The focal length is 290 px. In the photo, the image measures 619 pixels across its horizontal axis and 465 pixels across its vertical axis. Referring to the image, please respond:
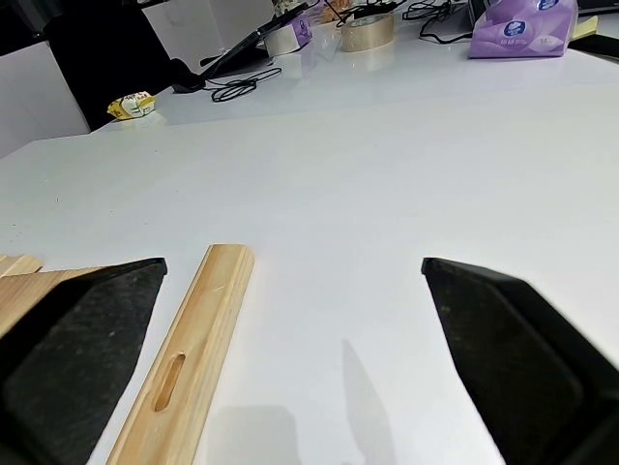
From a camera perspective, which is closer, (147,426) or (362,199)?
(147,426)

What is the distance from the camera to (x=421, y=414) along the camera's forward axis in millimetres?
139

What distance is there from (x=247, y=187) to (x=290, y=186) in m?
0.053

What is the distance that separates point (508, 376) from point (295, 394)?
0.396ft

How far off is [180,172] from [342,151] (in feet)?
0.713

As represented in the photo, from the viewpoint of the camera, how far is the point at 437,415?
137mm

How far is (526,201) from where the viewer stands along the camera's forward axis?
218mm

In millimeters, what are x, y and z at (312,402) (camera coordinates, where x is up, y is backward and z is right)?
(-80, -154, 7)

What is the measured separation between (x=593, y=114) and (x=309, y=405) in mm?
364

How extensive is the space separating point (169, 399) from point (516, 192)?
0.274 metres

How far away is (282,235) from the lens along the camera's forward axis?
25.6 cm

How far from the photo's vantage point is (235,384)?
17.1 cm

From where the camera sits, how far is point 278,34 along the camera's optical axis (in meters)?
0.753

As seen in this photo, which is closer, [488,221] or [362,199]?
[488,221]

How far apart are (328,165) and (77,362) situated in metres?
0.298

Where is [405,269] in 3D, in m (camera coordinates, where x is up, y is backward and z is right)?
(-0.014, -0.200, 0.072)

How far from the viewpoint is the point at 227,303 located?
192mm

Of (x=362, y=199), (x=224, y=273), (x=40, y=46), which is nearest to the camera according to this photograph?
(x=224, y=273)

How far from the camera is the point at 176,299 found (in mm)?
229

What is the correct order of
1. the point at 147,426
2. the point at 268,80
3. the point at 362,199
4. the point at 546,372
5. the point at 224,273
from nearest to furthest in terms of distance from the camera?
the point at 546,372, the point at 147,426, the point at 224,273, the point at 362,199, the point at 268,80

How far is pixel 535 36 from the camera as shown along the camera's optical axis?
0.379 metres

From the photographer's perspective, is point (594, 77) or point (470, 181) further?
point (594, 77)

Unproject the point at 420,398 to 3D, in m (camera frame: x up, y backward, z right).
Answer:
(-0.072, -0.143, 0.058)
